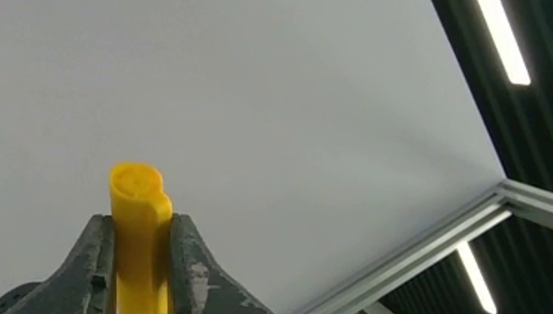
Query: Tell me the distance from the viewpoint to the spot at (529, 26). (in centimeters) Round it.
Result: 248 cm from the camera.
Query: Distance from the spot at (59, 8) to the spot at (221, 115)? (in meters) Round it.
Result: roughly 0.23 m
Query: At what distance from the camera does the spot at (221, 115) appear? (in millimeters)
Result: It's about 776 mm away.
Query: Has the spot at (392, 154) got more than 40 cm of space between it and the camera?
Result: yes
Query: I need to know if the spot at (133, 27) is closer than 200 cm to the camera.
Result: yes
